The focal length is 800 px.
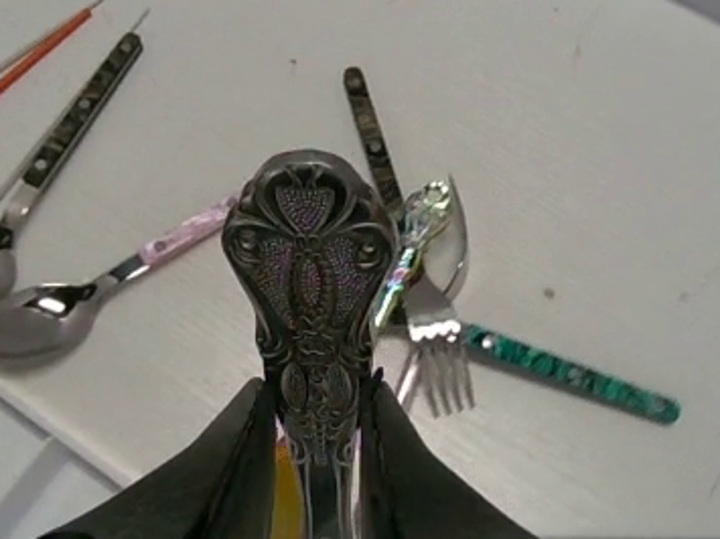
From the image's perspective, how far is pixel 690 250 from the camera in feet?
1.448

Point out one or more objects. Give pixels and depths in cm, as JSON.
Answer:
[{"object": "ornate silver knife", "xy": [315, 302], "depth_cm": 12.5}, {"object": "iridescent-handled spoon", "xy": [418, 244], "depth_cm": 42.6}, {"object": "teal-handled fork", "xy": [546, 357], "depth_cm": 40.6}]

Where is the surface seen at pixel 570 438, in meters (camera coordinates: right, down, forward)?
(0.107, 0.086, 0.401)

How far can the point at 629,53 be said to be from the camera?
492mm

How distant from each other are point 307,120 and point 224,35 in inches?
3.21

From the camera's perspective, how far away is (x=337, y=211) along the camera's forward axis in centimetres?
12.1

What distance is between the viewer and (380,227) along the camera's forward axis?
0.398 ft

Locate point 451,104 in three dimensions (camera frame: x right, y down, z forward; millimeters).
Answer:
(54, -98, 478)

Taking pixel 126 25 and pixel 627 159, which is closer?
pixel 627 159

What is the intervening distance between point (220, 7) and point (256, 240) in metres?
0.422

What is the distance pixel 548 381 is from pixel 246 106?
0.236 metres

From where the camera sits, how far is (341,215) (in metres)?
0.121

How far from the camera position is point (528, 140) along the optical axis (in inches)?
18.46

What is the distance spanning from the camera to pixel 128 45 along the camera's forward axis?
0.486 metres

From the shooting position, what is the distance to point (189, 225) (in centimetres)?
44.0

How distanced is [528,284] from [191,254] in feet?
0.609

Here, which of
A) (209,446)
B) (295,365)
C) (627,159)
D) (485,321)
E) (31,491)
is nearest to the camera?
(209,446)

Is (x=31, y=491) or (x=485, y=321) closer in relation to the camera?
(x=31, y=491)
